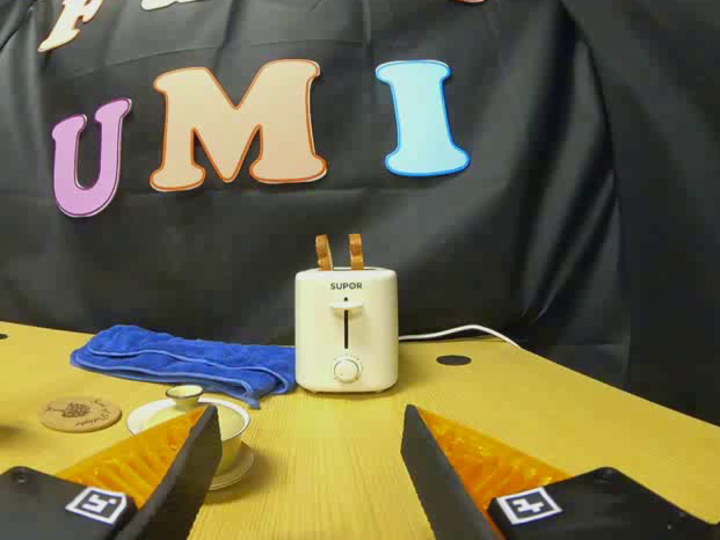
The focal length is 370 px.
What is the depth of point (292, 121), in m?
0.774
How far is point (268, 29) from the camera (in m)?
0.784
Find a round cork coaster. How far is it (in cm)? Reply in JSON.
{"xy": [75, 413], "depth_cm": 31.4}
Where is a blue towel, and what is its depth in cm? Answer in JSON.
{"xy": [246, 372], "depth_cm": 46.0}
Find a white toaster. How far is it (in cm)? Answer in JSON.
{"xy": [343, 297], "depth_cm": 45.0}
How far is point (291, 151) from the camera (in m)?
0.779
